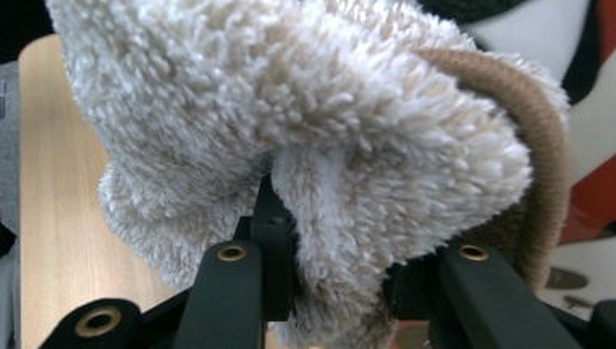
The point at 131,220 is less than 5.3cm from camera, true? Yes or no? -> No
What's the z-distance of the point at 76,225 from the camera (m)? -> Close to 0.264m.
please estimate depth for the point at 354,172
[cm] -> 7.2cm or so.
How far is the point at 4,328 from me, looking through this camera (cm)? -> 24.7cm from the camera.
